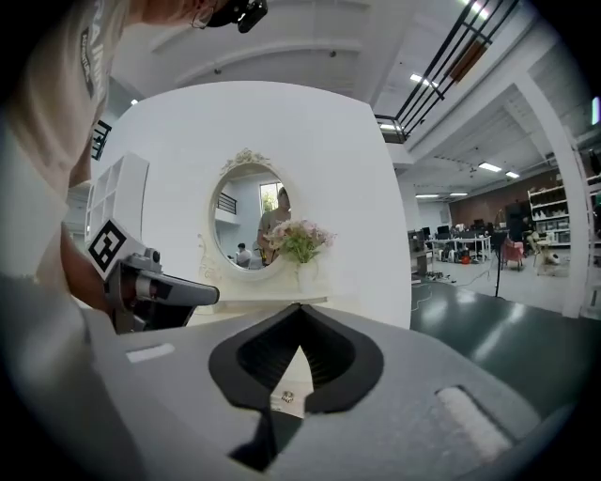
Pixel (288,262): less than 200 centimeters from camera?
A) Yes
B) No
A) Yes

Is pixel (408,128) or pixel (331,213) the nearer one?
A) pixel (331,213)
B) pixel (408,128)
A) pixel (331,213)

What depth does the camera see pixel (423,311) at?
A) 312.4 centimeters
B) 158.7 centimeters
B) 158.7 centimeters

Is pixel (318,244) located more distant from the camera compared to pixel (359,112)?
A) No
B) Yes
A) No

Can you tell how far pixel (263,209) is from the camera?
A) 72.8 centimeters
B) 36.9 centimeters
A) 72.8 centimeters

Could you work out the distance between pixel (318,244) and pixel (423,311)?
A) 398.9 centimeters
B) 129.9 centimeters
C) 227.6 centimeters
C) 227.6 centimeters

